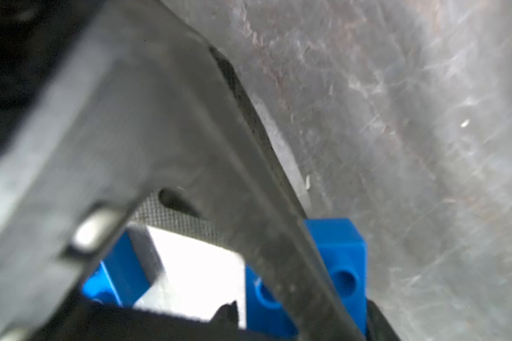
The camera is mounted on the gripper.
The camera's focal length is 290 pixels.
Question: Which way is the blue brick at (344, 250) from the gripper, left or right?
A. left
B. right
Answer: B

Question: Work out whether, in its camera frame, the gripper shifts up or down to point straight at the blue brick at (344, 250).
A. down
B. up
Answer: B

